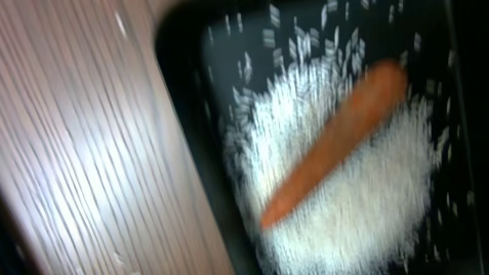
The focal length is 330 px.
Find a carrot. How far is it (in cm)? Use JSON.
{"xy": [377, 93], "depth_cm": 19.2}
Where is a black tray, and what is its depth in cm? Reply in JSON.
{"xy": [196, 63], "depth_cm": 20.1}
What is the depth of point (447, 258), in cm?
25.6
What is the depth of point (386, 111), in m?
0.20
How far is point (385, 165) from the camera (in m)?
0.23
